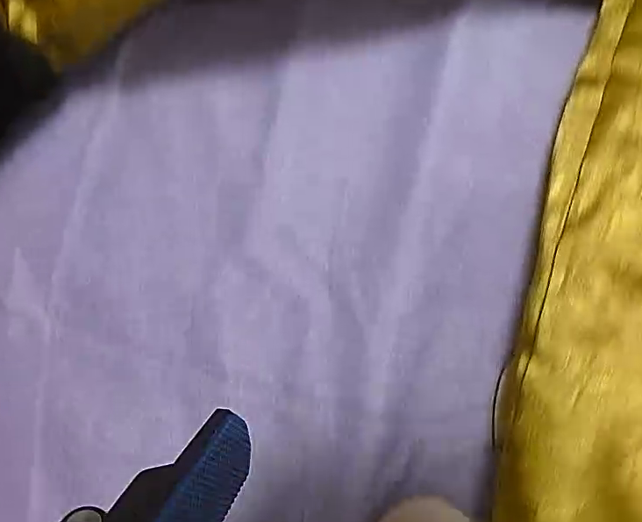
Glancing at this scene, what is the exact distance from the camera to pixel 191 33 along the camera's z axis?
8.83 inches

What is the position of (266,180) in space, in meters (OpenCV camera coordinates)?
(-0.022, -0.030, 0.205)

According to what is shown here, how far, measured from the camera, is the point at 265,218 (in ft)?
0.66

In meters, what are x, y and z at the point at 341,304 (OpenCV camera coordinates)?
(0.007, 0.016, 0.192)

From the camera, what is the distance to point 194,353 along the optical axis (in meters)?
0.20

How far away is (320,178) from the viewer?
201 mm

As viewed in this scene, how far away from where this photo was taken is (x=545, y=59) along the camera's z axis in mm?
193

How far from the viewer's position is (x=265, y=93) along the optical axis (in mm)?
211

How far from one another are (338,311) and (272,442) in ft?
0.18

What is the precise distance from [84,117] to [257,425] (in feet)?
0.51

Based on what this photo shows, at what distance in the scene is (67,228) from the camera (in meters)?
0.22

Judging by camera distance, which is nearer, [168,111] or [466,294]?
[466,294]

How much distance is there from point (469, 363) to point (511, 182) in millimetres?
68

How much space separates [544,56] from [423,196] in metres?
0.08

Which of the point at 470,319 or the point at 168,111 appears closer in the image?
the point at 470,319

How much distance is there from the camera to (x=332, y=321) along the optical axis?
7.54 inches

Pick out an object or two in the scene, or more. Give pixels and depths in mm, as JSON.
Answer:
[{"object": "lilac bedsheet", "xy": [192, 238], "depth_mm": 207}]
